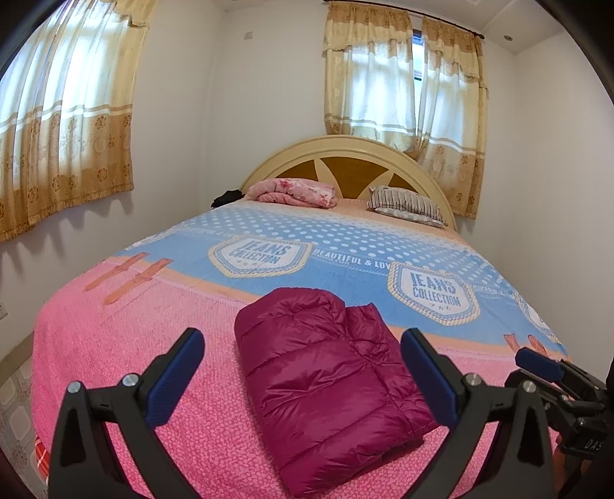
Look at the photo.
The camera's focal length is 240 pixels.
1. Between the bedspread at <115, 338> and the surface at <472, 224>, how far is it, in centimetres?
235 cm
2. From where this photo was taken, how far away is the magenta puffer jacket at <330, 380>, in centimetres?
22 cm
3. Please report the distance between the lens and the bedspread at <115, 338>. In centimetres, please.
32 cm
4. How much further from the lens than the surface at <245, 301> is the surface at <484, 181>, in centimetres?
97 cm
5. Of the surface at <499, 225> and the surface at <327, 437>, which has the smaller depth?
the surface at <327, 437>
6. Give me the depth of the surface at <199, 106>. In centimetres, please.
171 cm
